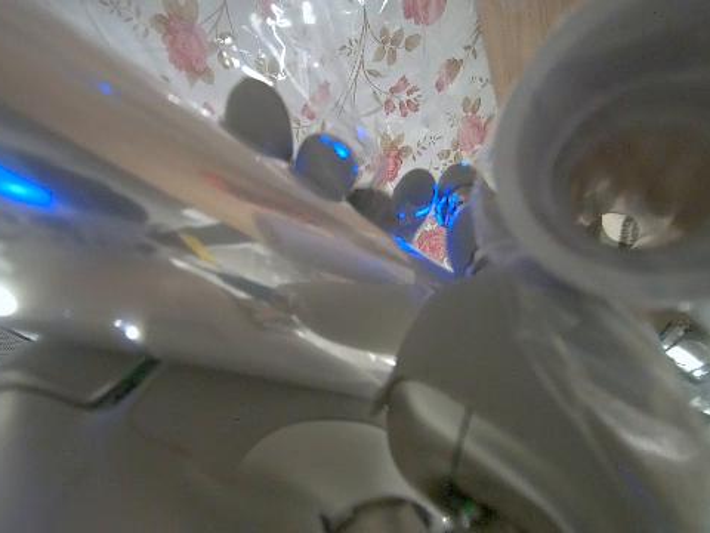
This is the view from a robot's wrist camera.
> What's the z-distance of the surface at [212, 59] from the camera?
About 16.4 inches
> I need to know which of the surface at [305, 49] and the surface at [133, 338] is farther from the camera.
The surface at [305, 49]
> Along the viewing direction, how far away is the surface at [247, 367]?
About 2.4 inches
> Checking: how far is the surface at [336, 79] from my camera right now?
About 19.0 inches
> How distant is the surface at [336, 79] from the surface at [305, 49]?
About 2.2 inches
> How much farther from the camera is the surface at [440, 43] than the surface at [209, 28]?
About 4.1 inches
